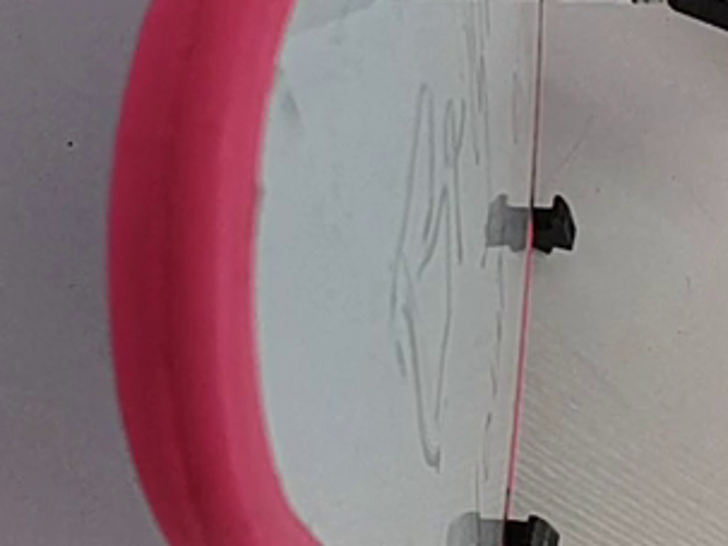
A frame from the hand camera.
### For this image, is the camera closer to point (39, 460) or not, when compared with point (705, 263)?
Yep.

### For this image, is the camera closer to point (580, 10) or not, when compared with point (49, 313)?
Nope.

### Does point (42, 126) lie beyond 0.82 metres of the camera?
Nope.

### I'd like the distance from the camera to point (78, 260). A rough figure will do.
Approximately 0.31 metres.

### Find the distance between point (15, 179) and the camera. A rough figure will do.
Approximately 0.32 metres.

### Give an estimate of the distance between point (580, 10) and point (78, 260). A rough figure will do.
Approximately 0.37 metres.

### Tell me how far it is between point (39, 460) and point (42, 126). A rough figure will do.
Approximately 0.14 metres.

